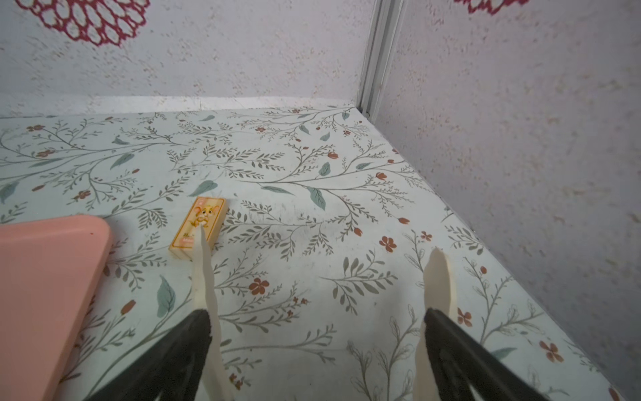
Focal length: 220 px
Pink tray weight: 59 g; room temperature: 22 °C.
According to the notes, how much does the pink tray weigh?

59 g

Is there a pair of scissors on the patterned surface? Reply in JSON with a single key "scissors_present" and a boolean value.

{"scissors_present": false}

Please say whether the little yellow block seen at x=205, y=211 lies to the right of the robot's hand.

No

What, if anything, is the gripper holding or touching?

The gripper isn't holding anything.

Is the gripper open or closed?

The gripper is open.

